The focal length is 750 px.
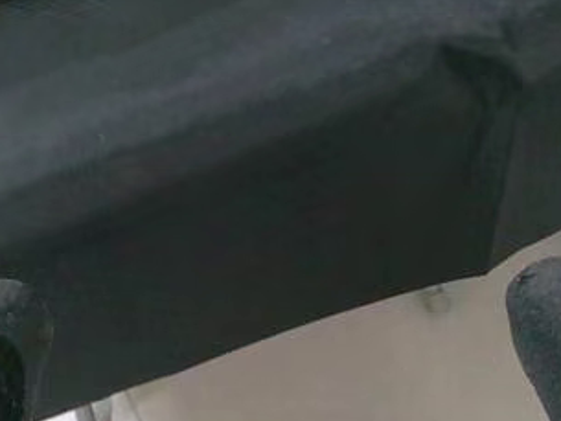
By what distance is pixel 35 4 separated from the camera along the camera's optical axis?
0.210 m

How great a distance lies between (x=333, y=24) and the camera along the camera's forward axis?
0.207m

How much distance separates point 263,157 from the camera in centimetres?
20.0

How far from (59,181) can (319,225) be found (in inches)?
3.12

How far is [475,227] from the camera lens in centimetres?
25.7

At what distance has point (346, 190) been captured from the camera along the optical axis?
0.720ft

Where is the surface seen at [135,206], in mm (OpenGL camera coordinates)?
(-39, 1, -195)

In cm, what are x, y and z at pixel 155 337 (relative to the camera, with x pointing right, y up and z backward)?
(-4.2, -4.2, -24.3)

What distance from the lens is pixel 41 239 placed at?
19.1 centimetres

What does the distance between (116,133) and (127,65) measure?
0.022m

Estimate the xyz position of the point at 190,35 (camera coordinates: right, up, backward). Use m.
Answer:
(-0.025, 0.048, -0.205)

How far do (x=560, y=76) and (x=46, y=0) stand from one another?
152 mm

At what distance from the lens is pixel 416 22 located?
210mm

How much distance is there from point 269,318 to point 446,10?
0.383 feet

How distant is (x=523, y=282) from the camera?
0.099 metres

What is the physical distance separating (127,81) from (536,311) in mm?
135

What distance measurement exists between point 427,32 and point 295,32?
0.037 m

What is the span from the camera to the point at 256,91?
0.646ft
